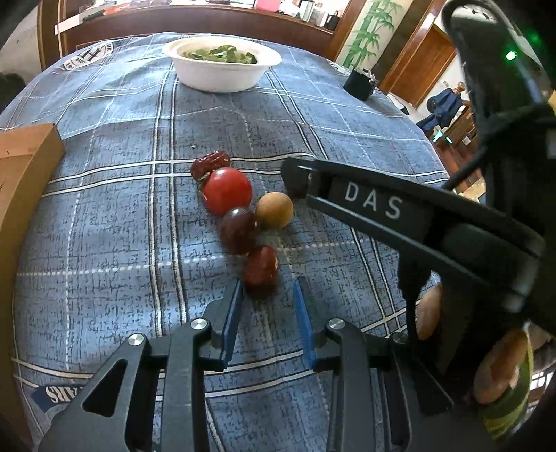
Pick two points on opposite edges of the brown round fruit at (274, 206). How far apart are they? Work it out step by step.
Physical size ≈ 2.4 cm
Edge pixels: (274, 192), (274, 228)
Apparent size = 228 - 192 = 36 px
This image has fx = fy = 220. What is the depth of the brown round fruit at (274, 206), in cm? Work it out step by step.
Depth = focal length * physical size / apparent size = 220 * 2.4 / 36 = 14.7 cm
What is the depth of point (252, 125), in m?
0.197
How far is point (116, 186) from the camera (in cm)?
13.3
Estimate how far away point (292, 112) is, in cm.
23.8
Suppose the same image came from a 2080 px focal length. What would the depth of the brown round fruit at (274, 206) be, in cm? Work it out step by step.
Depth = focal length * physical size / apparent size = 2080 * 2.4 / 36 = 138.7 cm
